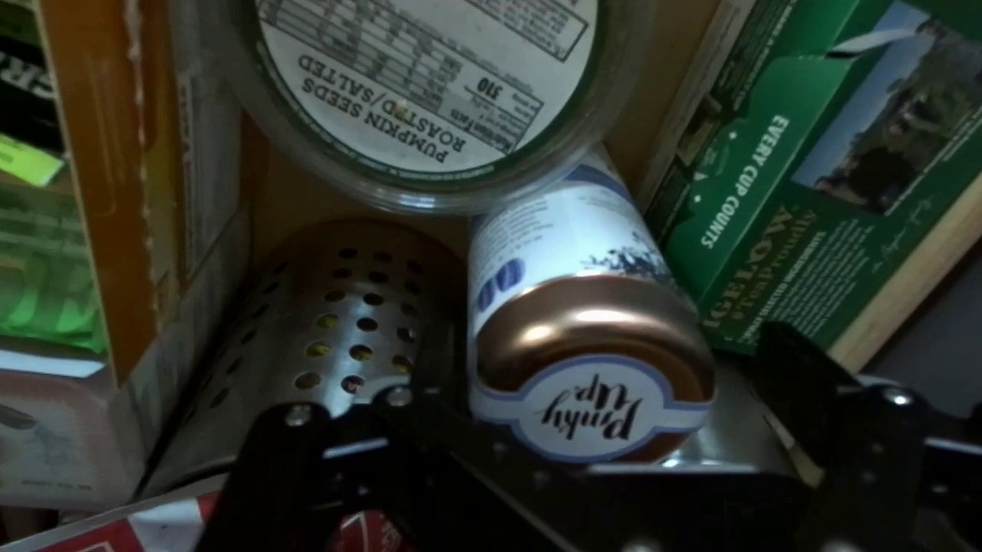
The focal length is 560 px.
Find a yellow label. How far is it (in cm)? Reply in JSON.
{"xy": [28, 163], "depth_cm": 10.8}
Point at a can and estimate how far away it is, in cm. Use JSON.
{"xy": [591, 361], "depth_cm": 13.6}
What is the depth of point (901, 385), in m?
0.211
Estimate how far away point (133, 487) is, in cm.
17.9
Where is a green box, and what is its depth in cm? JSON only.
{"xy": [826, 162], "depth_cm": 16.2}
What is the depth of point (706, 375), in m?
0.143
